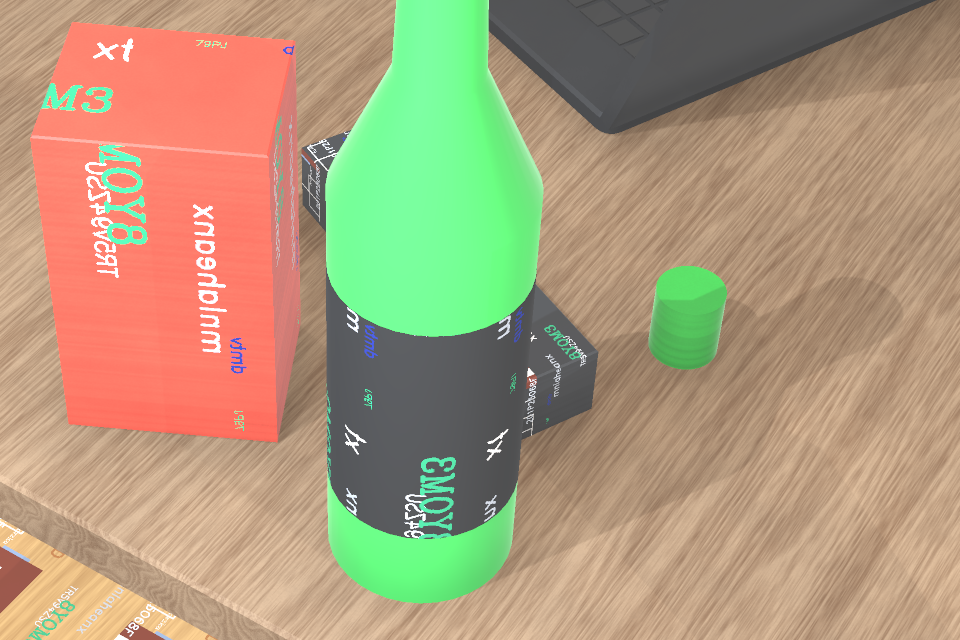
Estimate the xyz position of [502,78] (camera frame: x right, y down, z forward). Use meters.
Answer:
(0.012, -0.124, 1.076)

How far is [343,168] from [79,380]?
0.212 m

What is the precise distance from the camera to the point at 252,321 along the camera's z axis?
0.839 m

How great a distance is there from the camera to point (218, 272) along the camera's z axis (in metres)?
0.821

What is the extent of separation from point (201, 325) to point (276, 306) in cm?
3.1

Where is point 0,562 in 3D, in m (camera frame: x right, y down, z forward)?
(-0.390, 0.197, 1.698)

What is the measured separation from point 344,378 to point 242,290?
0.085 m

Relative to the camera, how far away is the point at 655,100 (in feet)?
3.402

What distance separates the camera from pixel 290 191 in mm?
857

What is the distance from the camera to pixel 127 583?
33.93 inches

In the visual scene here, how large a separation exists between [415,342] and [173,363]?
16.6cm

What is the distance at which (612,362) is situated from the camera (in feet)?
3.060

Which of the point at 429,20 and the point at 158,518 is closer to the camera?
the point at 429,20

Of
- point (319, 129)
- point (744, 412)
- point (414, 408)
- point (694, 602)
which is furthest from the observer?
point (319, 129)

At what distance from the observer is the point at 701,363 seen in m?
0.931

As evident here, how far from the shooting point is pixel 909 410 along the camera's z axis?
0.920 meters

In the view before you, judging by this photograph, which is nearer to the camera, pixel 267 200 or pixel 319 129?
pixel 267 200

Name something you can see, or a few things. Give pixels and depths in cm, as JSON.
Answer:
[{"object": "cylinder", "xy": [687, 317], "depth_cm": 90.9}]
